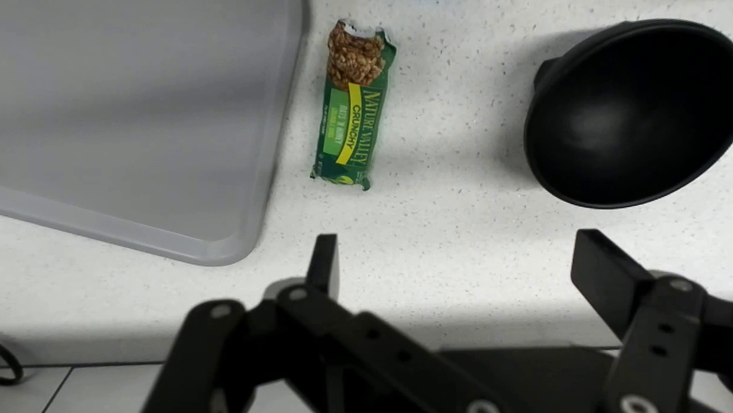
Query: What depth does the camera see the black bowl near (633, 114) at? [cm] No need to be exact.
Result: Maybe 30 centimetres.
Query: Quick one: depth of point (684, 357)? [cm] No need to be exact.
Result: Somewhere near 8 centimetres.
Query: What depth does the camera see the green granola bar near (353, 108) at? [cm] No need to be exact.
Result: It's roughly 30 centimetres from the lens.
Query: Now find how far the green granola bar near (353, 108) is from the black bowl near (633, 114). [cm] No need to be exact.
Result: Straight line: 20 centimetres.
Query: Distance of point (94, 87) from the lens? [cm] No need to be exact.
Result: The camera is 33 centimetres from point (94, 87).
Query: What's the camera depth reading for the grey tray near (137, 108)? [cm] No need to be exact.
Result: 34 centimetres, roughly.
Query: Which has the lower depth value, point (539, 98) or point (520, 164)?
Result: Point (539, 98) is closer to the camera.
